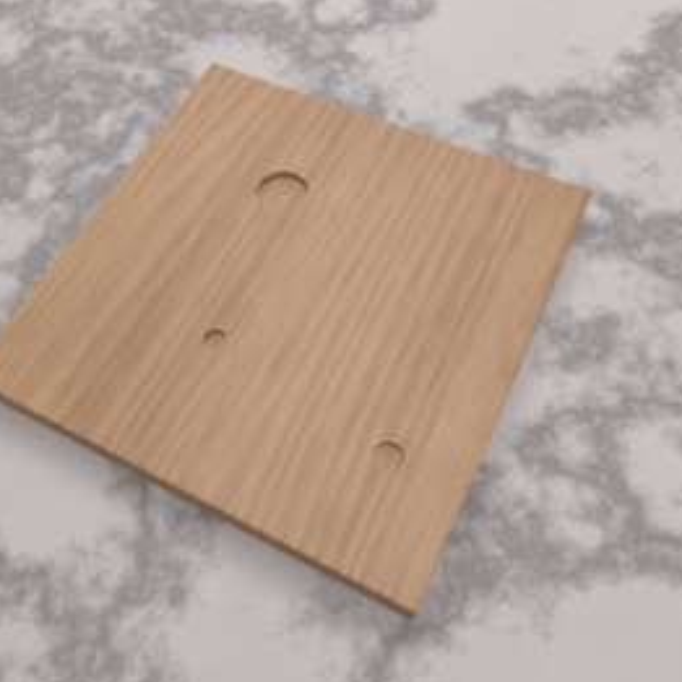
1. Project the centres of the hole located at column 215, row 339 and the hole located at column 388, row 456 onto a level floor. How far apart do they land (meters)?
0.078 meters.
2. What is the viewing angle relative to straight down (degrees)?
28°.
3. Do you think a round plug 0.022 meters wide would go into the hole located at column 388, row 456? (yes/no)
No.
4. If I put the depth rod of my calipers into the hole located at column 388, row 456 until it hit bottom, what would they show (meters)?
0.003 meters.
